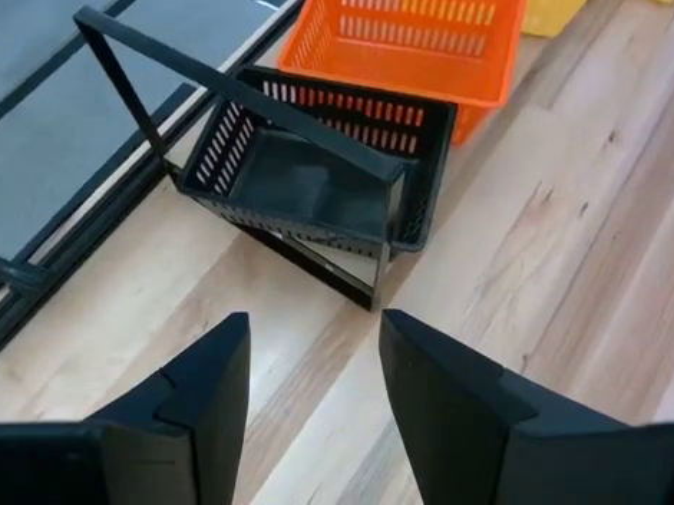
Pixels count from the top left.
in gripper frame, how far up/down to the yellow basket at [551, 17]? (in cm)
10.8 cm up
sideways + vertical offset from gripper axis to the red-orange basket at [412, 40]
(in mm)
106 mm right / 89 mm up
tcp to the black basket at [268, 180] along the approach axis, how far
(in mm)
255 mm
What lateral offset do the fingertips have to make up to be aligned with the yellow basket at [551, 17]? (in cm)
22.4 cm right
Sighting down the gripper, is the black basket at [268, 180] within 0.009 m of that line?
no
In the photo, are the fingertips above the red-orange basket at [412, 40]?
no
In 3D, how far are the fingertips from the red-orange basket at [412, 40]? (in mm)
354 mm
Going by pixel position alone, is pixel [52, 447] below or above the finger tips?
below
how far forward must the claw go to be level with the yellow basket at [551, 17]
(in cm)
33.5 cm
